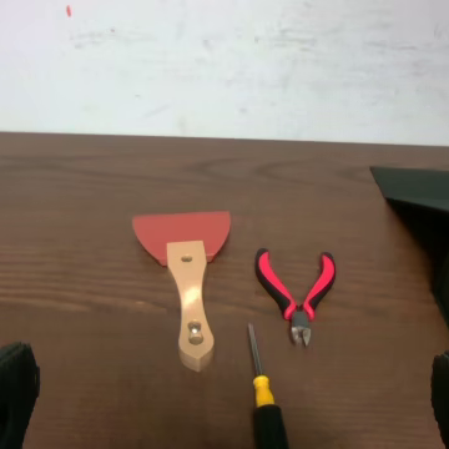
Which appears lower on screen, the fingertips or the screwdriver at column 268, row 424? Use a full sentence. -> The screwdriver at column 268, row 424 is lower in the frame.
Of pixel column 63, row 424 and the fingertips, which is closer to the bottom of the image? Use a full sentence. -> Pixel column 63, row 424 is closer to the bottom edge than the fingertips.
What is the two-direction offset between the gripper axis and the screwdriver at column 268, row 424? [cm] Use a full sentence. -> The sideways and vertical offset from the gripper's axis to the screwdriver at column 268, row 424 is 1.9 cm to the right and 13.9 cm down.
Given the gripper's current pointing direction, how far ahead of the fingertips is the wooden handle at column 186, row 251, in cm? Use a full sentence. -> Along the tool axis, the wooden handle at column 186, row 251 sits beyond the tool tip by 24.8 cm.
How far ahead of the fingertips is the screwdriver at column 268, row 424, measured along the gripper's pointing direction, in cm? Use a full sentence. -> Counting only the direction the gripper points, the screwdriver at column 268, row 424 is ahead of the jaw tips by 9.2 cm.
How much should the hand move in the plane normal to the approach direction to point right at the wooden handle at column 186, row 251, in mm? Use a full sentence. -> To center the wooden handle at column 186, row 251 on the tool axis, the gripper moves 46 mm to the left and 110 mm down.
